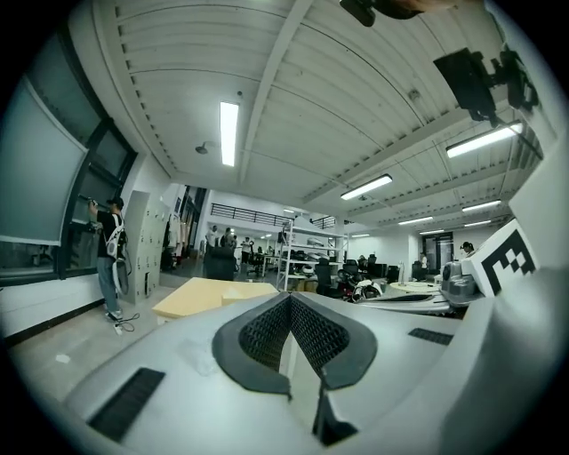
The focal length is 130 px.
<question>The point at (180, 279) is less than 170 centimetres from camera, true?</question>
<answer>Nope.</answer>
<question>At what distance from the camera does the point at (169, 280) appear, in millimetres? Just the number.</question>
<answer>2448</answer>
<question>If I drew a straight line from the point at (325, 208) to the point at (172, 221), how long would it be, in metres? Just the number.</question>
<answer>4.418</answer>
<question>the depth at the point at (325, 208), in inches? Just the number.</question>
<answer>168.6</answer>
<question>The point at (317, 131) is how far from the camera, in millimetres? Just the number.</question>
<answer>1631</answer>
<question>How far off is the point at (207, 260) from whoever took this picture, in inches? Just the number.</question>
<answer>70.6</answer>
